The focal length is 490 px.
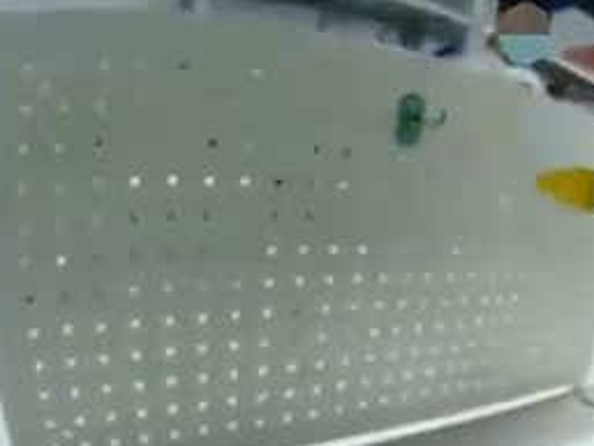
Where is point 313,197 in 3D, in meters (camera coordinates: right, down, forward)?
(0.012, -0.019, 0.373)

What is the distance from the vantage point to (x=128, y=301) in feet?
1.100

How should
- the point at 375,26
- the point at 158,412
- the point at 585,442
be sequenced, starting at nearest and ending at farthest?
the point at 158,412
the point at 585,442
the point at 375,26

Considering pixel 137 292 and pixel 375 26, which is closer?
pixel 137 292

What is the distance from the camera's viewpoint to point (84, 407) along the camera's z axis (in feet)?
1.106

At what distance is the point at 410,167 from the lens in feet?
1.310

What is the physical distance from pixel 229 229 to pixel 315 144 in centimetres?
8.8

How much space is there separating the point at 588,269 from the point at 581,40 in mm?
3966

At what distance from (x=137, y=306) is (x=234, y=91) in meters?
0.165

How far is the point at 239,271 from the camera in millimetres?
364

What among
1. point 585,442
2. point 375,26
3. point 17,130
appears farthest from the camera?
point 375,26

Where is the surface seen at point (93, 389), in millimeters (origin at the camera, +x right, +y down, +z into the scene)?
(-159, 118, 337)

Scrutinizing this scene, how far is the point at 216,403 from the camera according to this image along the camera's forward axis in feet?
1.251

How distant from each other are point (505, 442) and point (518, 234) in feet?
0.761

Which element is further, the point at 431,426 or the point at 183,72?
the point at 431,426

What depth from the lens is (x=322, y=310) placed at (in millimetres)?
400

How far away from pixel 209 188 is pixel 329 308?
14.4 centimetres

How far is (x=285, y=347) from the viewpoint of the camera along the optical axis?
39.5cm

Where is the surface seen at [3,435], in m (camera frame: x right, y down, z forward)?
(-0.309, 0.192, 0.403)

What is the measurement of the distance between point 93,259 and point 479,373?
0.413 meters

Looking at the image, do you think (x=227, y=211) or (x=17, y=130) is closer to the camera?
(x=17, y=130)

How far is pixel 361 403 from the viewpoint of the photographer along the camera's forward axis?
0.441m

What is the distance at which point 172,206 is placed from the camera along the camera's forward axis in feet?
1.094
